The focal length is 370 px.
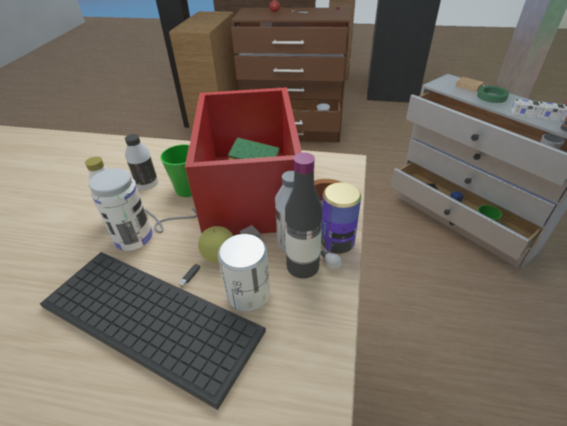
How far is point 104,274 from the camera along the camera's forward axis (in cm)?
64.9

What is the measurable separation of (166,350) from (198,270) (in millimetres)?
160

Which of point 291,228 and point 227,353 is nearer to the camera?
point 227,353

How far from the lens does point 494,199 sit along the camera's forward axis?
1547mm

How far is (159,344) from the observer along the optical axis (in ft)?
1.79

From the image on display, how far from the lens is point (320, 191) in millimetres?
794

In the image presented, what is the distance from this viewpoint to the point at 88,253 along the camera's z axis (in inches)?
28.04

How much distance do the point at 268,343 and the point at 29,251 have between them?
1.680ft

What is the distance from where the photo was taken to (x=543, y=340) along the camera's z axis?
1.36 meters

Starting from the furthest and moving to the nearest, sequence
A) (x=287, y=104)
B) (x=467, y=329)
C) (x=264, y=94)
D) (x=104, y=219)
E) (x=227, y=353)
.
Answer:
(x=467, y=329) → (x=264, y=94) → (x=287, y=104) → (x=104, y=219) → (x=227, y=353)

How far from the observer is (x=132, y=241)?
0.69 m

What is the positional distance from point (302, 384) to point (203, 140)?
1.624 feet

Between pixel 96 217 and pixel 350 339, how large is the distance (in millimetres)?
580

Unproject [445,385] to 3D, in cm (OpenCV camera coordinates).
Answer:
(54.7, 58.0, 124.8)

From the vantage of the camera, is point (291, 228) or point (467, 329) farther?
point (467, 329)

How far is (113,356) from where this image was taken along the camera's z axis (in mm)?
553

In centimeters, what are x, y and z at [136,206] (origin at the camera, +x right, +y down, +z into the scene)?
(-26.5, -1.1, 66.6)

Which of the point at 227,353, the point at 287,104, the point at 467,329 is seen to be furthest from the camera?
the point at 467,329

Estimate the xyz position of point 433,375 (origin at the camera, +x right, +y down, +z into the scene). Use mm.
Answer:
(516, 560, 1272)

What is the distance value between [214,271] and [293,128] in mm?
308

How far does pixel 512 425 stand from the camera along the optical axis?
1150 mm

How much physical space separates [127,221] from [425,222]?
60.73 inches
